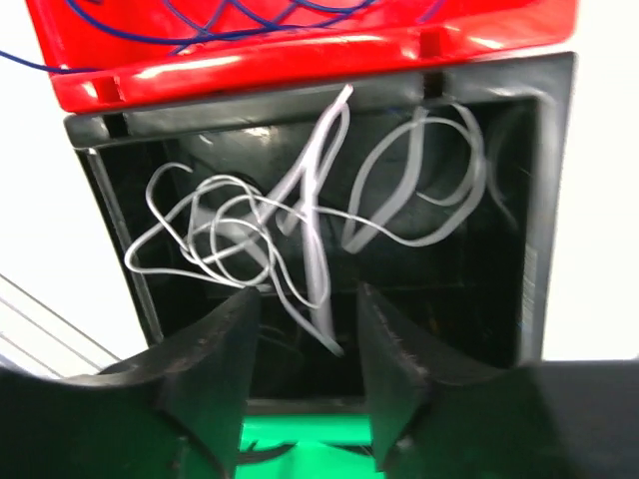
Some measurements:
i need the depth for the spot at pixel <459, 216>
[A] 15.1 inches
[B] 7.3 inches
B
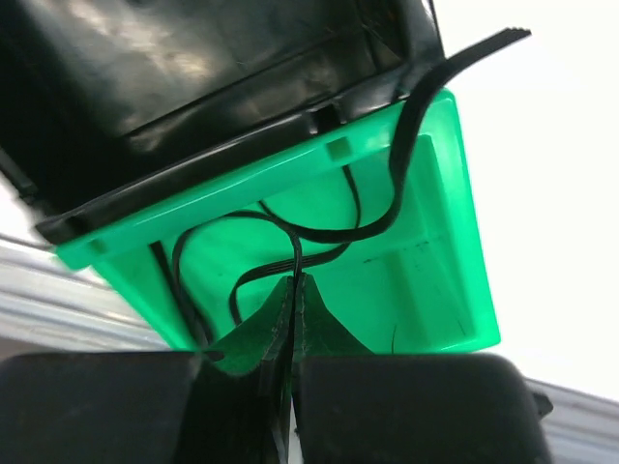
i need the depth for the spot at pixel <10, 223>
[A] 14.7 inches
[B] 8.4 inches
B
